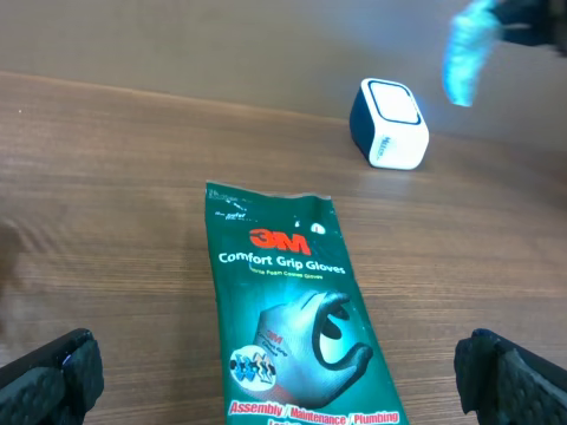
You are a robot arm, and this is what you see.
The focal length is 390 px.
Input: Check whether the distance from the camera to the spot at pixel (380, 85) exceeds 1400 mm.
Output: no
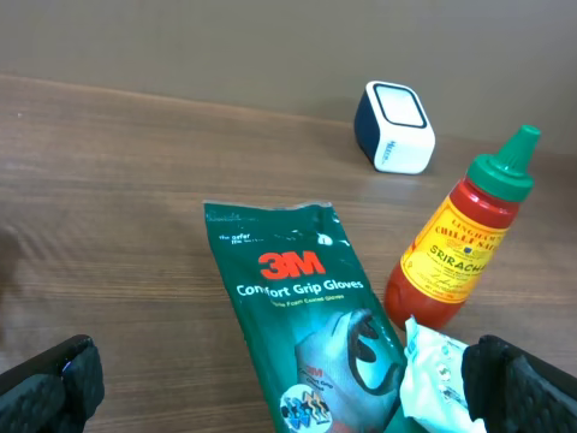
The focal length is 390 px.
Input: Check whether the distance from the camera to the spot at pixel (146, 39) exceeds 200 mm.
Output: yes
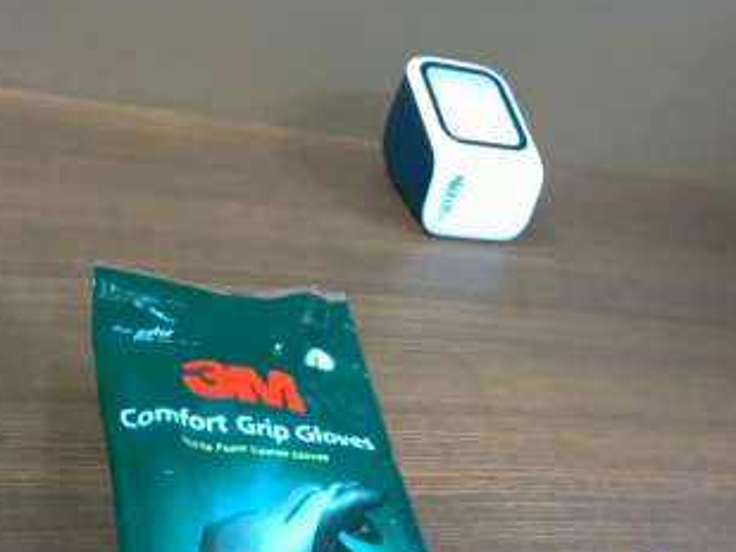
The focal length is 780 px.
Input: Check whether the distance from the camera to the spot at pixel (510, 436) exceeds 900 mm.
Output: no
